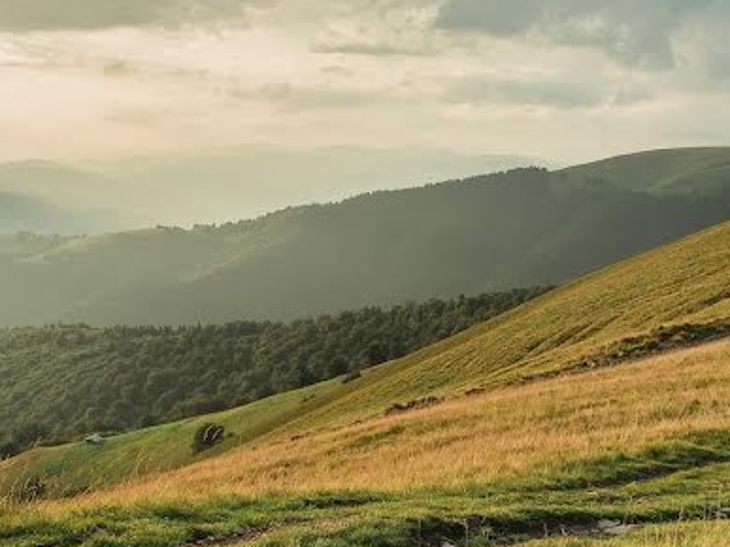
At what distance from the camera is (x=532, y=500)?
14071 mm

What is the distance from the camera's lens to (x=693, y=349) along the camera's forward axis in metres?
39.7

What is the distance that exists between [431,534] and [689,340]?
34865 millimetres

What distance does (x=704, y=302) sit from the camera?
54.1m

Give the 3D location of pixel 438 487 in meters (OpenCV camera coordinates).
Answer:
(1.54, 4.16, 15.81)

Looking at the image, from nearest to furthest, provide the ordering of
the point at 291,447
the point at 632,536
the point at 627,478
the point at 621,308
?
the point at 632,536 → the point at 627,478 → the point at 291,447 → the point at 621,308

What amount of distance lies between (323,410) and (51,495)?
187ft

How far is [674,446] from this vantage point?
1855 centimetres

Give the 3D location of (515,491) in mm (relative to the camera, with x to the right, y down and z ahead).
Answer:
(2933, 4122, 15112)

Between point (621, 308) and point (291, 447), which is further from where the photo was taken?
point (621, 308)

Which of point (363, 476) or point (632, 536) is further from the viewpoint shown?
point (363, 476)

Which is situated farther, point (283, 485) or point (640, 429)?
point (640, 429)

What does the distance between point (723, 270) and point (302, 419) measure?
38986mm

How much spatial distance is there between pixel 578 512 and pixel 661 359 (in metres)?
29.1

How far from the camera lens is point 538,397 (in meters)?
33.8

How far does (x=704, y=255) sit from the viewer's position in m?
70.7

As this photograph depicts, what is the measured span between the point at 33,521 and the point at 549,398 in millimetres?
23431

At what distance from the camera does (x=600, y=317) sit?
62.1 m

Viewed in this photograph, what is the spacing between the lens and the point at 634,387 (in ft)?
100

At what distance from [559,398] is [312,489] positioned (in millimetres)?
18414

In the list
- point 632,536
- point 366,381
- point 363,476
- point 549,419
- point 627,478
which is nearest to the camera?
point 632,536

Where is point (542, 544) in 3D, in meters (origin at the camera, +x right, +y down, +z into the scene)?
(2.38, 3.55, 10.47)

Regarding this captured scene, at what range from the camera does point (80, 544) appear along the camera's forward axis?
1137 centimetres
